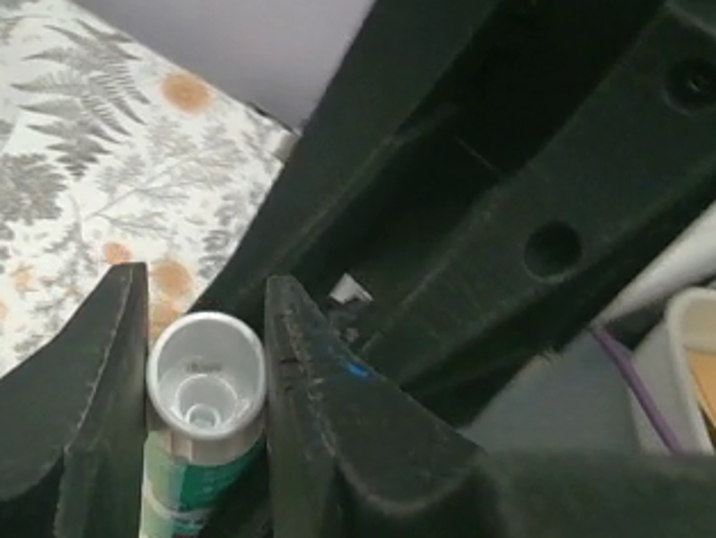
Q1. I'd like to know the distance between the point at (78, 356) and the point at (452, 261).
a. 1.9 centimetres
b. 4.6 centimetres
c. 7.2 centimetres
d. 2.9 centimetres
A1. c

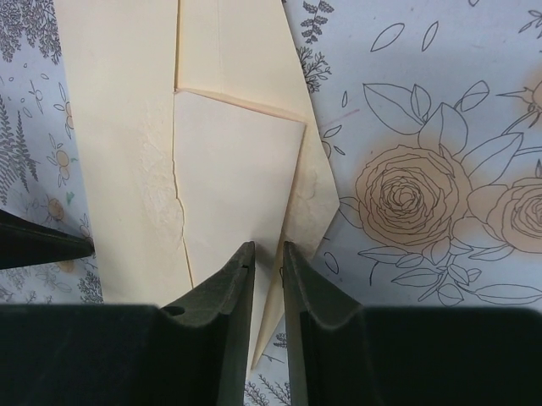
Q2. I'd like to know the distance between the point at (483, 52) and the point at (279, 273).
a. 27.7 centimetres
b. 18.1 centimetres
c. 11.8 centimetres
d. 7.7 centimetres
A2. c

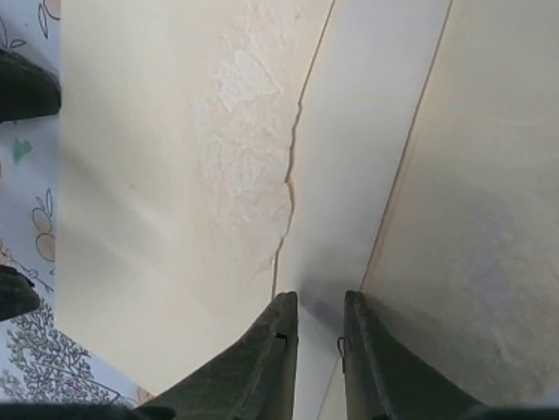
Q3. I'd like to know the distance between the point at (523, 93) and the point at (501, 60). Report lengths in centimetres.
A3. 0.8 centimetres

